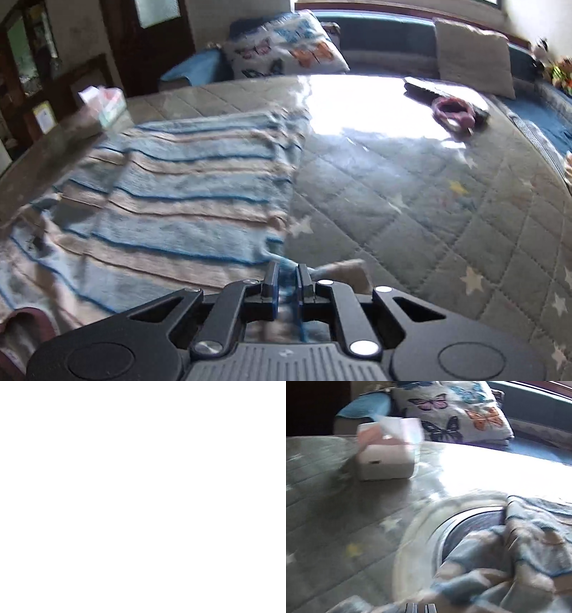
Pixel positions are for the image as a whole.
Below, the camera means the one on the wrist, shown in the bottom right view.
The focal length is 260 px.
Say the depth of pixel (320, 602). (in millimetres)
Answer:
about 216mm
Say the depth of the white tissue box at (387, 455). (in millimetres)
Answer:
about 385mm
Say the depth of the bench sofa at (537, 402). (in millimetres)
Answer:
about 1710mm
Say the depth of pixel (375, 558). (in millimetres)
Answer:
about 272mm
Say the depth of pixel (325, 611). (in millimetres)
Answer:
about 209mm
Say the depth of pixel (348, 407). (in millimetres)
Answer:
about 1239mm
